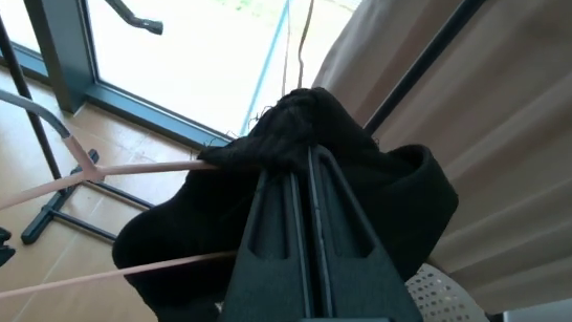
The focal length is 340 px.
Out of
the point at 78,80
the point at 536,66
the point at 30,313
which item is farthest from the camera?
the point at 78,80

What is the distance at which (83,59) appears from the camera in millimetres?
1251

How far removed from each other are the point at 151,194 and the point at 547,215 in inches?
47.40

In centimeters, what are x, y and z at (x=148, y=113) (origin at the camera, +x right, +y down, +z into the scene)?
(-58.0, -19.9, 139.1)

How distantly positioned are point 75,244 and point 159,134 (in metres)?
0.528

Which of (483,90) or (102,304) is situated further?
(102,304)

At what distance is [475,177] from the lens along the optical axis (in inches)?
33.81

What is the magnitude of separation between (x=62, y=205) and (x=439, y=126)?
1.180 m

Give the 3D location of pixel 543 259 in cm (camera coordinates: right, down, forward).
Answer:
(71.7, 27.5, 95.5)

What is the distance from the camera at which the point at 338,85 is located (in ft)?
2.521

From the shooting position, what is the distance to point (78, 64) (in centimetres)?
122.7

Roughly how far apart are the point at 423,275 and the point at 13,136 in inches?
60.26

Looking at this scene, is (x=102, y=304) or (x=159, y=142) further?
(x=159, y=142)

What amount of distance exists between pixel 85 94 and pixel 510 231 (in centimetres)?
156.0

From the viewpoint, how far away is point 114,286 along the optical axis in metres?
1.026

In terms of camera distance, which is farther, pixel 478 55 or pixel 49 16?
pixel 49 16

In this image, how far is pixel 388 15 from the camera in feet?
2.000

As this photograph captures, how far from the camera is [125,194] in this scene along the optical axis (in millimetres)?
1177

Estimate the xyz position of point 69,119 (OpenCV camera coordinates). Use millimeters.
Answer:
(-855, -166, 1285)

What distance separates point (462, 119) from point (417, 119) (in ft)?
0.306

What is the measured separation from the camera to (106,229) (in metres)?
1.105

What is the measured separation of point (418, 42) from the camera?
2.129 ft

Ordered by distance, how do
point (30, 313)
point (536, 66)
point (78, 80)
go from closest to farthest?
point (536, 66), point (30, 313), point (78, 80)
